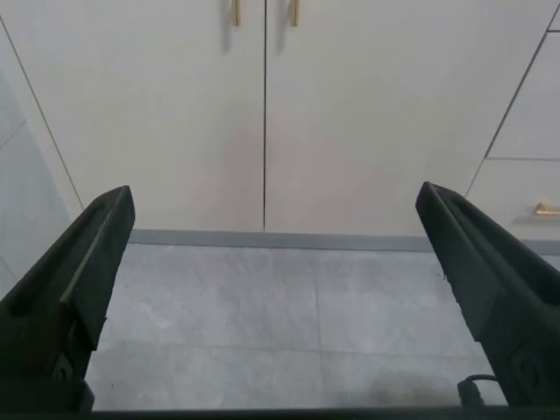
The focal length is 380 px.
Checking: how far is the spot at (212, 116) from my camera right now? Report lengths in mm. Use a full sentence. The spot at (212, 116) appears at a camera distance of 677 mm.
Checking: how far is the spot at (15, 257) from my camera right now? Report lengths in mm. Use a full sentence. The spot at (15, 257) appears at a camera distance of 636 mm.
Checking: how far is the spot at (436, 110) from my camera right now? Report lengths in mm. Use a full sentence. The spot at (436, 110) appears at a camera distance of 680 mm.
